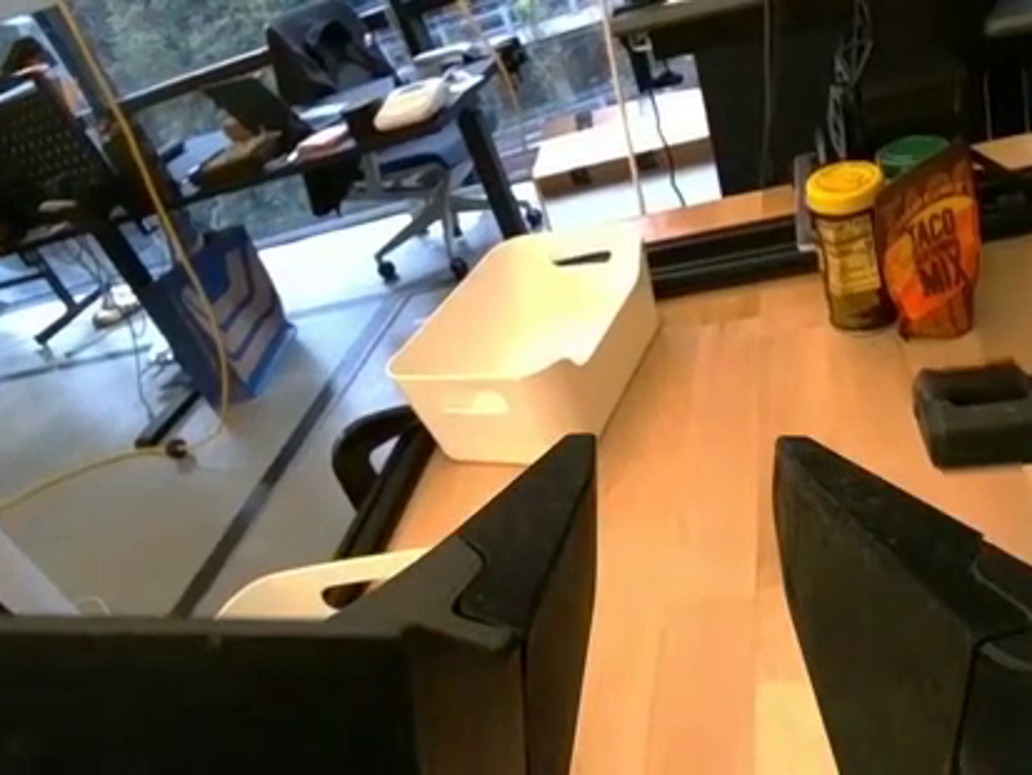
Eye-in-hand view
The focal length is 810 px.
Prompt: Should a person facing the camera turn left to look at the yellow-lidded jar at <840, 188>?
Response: Yes.

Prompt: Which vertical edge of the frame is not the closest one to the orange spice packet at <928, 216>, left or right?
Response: Left.

